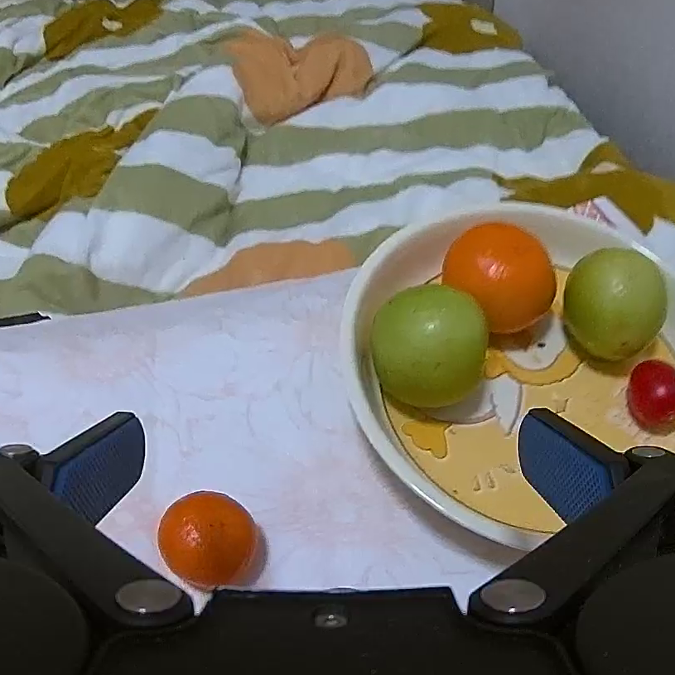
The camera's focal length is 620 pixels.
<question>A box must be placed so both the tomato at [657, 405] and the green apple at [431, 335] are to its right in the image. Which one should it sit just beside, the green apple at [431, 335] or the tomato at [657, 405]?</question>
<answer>the green apple</answer>
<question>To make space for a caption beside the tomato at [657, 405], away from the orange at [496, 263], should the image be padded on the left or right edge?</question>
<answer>right</answer>
